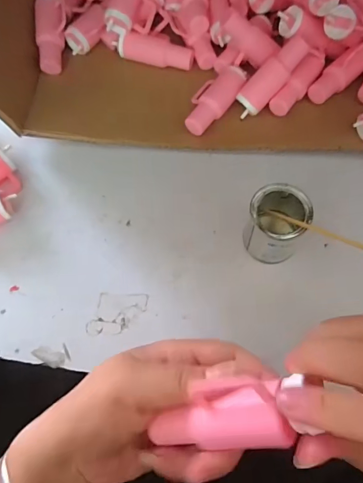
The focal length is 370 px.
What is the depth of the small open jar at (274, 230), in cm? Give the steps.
Endpoints: (277, 183), (277, 263)
True size ≈ 7.3 cm
Apparent size = 263 - 183 = 80 px
Depth = focal length · true size / apparent size = 370 · 7.3 / 80 = 33.8 cm
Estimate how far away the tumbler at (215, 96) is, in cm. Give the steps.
Endpoints: (186, 128), (244, 72)
True size ≈ 8.6 cm
Apparent size = √((244 - 186)² + (128 - 72)²) = 81 px
Depth = focal length · true size / apparent size = 370 · 8.6 / 81 = 39.3 cm
